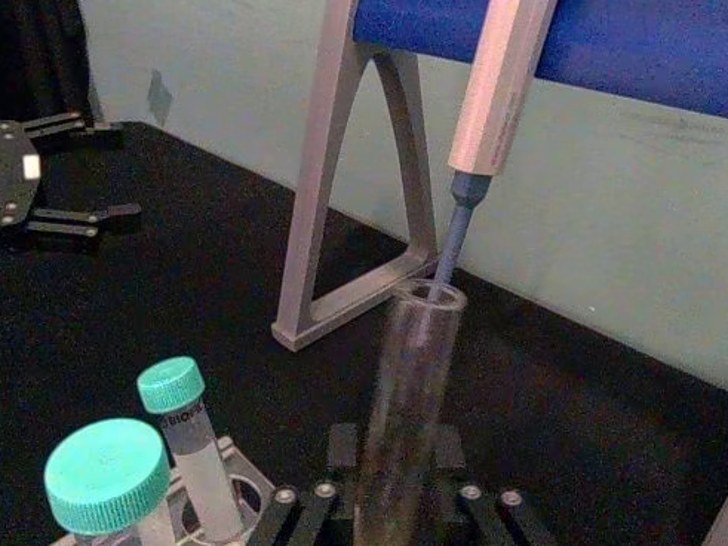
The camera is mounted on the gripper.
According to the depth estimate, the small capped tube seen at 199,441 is 8.3in from the camera.
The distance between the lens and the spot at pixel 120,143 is 15.1in.
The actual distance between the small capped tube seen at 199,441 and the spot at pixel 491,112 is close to 7.0in.
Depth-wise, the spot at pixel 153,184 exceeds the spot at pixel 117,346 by 9.4in.
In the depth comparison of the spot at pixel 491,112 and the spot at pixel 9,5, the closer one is the spot at pixel 491,112.
